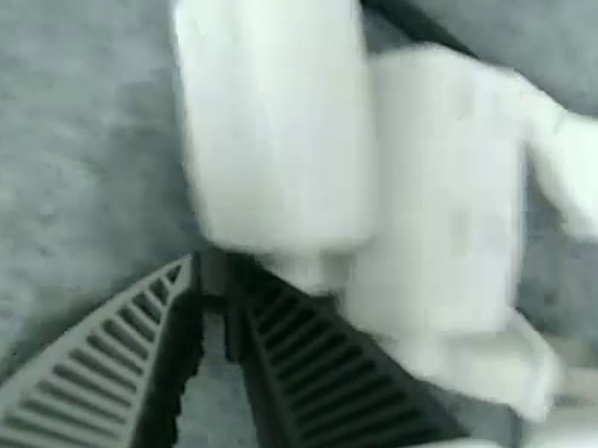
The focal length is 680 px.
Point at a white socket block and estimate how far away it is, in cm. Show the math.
Location: (438, 268)
Edges: (425, 332), (459, 56)
Apparent span = √((459 - 425)² + (332 - 56)²) = 278 px
Real span ≈ 4.9 cm
Distance from the camera = focal length · real span / apparent span = 680 · 4.9 / 278 = 12.0 cm
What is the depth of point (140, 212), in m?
0.13
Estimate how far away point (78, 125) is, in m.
0.13
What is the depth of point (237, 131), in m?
0.11
